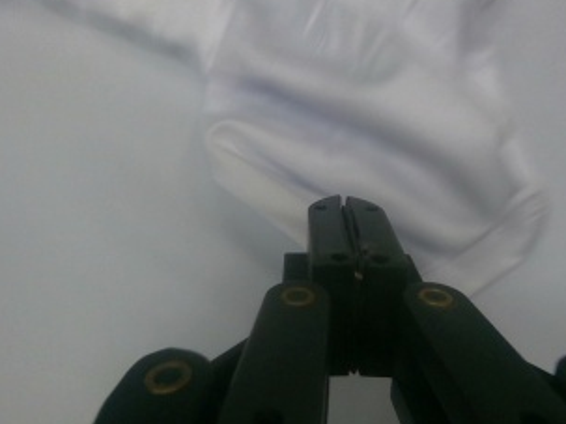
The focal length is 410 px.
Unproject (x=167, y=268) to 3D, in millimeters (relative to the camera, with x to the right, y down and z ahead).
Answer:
(-38, 19, 136)

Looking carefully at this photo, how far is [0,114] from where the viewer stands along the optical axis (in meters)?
0.164

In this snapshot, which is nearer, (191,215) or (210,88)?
(191,215)

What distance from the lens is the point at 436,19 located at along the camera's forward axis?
17.7 centimetres

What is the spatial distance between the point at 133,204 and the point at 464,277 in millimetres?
112

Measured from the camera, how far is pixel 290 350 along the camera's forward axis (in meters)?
0.059

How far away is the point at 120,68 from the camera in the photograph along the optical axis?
0.173 meters

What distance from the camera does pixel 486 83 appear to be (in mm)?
166

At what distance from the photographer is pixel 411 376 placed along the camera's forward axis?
6.8cm

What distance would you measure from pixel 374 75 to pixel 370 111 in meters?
0.020

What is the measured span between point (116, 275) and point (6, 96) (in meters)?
0.095

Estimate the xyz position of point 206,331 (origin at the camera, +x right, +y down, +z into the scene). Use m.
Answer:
(-0.024, 0.037, 0.127)

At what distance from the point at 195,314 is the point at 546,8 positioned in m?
0.209

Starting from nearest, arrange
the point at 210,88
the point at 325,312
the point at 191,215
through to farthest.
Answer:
1. the point at 325,312
2. the point at 191,215
3. the point at 210,88

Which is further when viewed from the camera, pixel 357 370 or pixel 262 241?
pixel 262 241

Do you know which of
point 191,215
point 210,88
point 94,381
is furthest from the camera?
point 210,88

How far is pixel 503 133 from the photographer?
155 millimetres

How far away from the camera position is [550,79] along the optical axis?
16.8 centimetres

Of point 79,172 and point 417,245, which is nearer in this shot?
point 417,245

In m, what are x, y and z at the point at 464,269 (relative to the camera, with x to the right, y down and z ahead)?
(0.054, 0.017, 0.119)

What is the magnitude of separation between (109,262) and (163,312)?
2.6cm

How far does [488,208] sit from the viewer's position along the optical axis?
131 mm

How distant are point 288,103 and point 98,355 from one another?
0.362 ft
